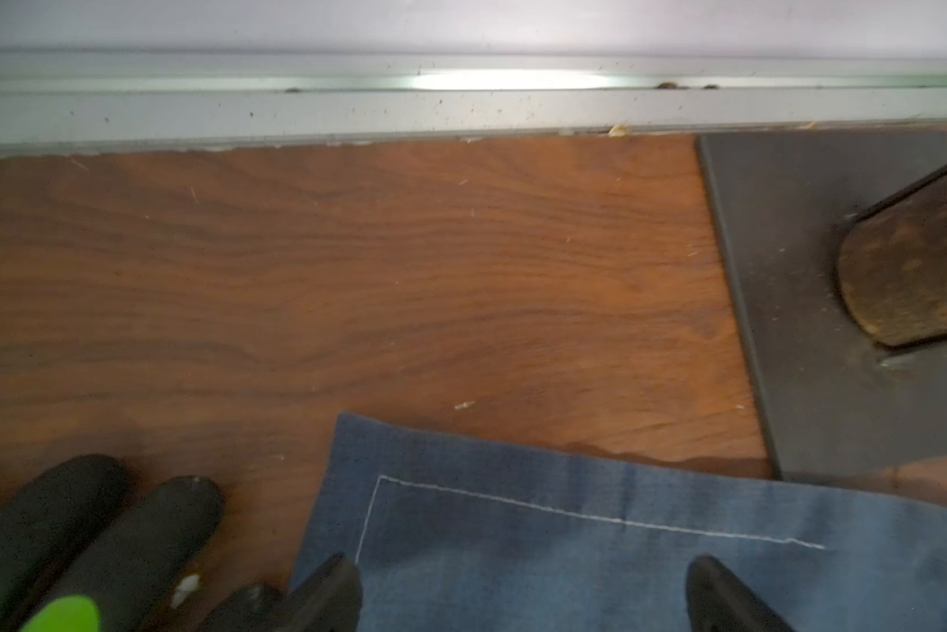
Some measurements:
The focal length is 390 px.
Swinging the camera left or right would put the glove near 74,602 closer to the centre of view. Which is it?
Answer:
Left.
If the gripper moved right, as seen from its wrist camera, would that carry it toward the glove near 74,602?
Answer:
No.
